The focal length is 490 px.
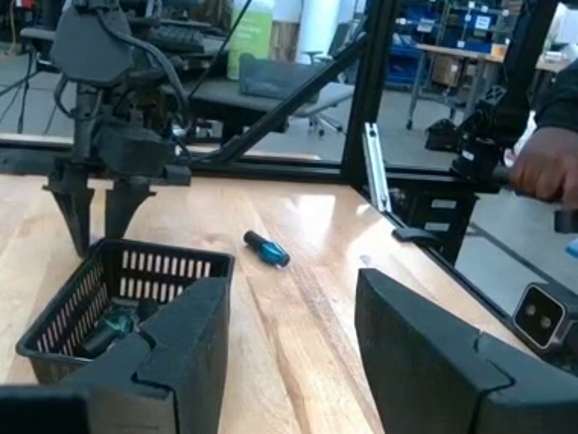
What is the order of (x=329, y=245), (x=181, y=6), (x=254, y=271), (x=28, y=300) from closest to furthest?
(x=28, y=300)
(x=254, y=271)
(x=329, y=245)
(x=181, y=6)

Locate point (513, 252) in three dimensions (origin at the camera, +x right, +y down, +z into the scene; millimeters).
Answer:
(1187, 185, 2745)

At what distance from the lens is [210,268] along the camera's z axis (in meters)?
0.432

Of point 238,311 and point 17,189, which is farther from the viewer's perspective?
point 17,189

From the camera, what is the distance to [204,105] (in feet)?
3.557

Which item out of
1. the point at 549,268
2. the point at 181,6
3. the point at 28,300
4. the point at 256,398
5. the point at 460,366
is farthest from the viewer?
the point at 549,268

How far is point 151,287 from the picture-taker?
43.8 cm

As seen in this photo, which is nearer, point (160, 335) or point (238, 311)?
point (160, 335)

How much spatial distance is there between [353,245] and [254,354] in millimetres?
255

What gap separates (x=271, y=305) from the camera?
0.454m

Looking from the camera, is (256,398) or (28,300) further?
(28,300)

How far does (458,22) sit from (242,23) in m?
3.889

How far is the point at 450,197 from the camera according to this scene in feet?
2.894

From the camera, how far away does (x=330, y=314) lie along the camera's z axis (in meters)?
0.457

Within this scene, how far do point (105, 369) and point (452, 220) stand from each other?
88.9 centimetres

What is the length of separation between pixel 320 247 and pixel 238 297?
161 mm

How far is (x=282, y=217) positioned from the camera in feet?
2.150

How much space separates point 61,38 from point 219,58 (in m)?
0.959

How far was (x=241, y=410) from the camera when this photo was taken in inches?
12.96

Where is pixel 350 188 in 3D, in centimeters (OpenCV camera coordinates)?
(9.7, -4.7, 81.2)

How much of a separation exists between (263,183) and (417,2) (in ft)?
14.268

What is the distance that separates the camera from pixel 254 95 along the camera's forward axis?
1.120m

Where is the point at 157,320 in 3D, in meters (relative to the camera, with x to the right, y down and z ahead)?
(-0.021, 0.016, 0.077)
